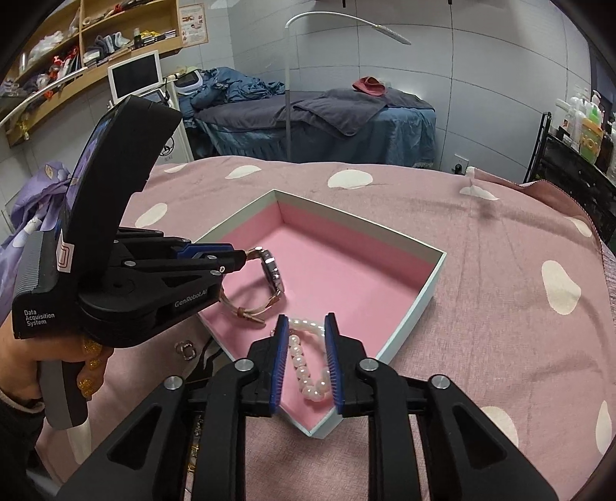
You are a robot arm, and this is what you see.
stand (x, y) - (288,96)
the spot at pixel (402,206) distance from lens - 27cm
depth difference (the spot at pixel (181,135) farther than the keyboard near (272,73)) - Not in frame
